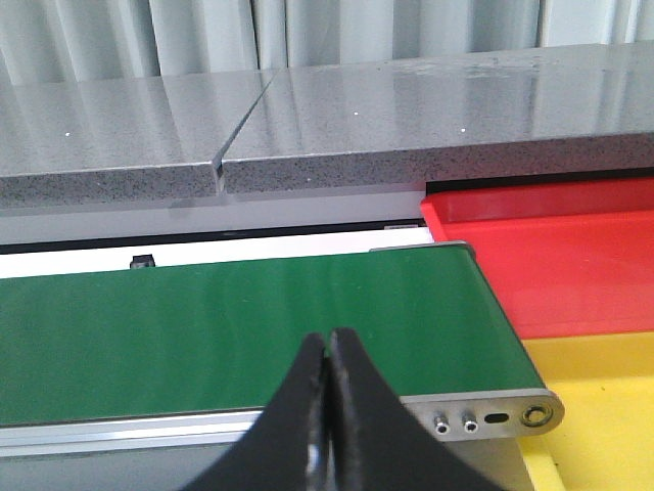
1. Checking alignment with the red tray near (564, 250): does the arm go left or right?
Right
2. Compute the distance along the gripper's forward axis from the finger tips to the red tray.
36.0 centimeters
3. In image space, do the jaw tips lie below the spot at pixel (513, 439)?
No
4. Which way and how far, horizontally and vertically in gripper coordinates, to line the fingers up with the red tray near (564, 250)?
22.8 centimeters to the right, 11.7 centimeters down
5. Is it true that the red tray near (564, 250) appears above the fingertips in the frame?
Yes
